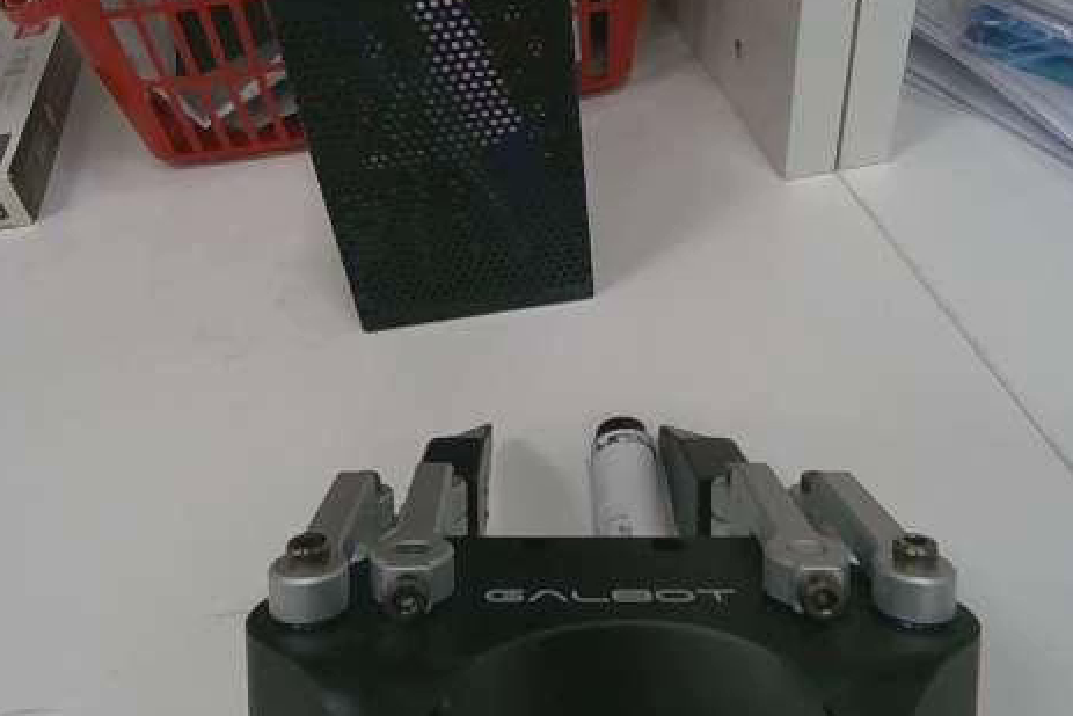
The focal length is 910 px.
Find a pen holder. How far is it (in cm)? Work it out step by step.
Position in the image: (434, 70)
Edge pixels: (303, 119), (573, 76)
Size in pixels = √((573 − 303)² + (119 − 76)²) = 273 px
Physical size ≈ 6.9 cm
Depth = focal length × physical size ÷ size in pixels = 910 × 6.9 ÷ 273 = 23.0 cm
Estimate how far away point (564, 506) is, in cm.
22.1
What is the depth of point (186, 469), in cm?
24.1
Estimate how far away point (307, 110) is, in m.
0.23
